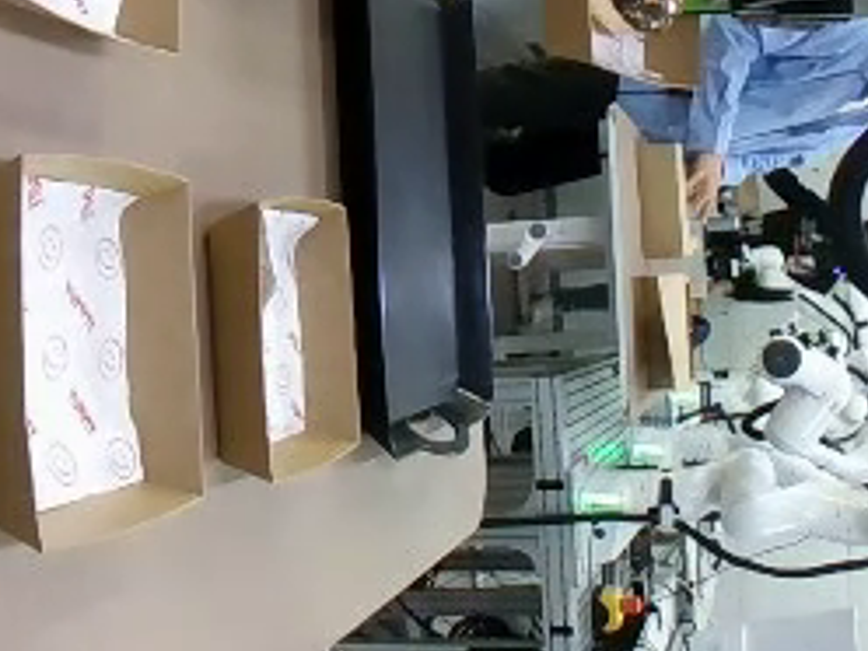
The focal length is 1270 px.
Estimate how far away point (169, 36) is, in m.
0.571
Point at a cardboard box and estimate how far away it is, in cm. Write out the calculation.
Position in the image: (159, 222)
Edges: (76, 157), (94, 541)
Apparent size = √((94 − 76)² + (541 − 157)²) = 384 px
Real size ≈ 15.9 cm
Depth = focal length × real size / apparent size = 1270 × 15.9 / 384 = 52.6 cm
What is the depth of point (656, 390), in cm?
255.7
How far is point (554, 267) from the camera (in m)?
2.782
